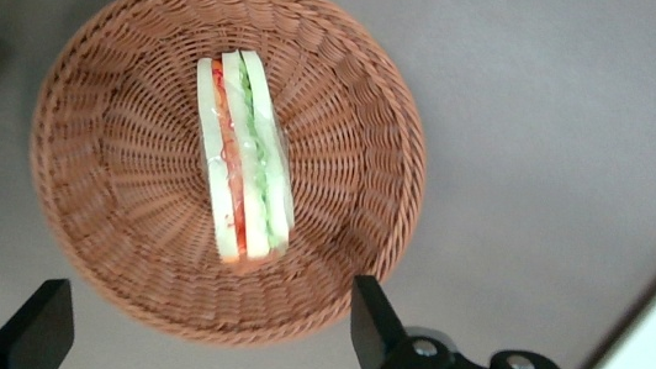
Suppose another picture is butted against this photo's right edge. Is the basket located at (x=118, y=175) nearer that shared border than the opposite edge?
No.
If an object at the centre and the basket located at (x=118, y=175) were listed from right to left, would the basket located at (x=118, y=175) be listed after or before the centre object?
After.
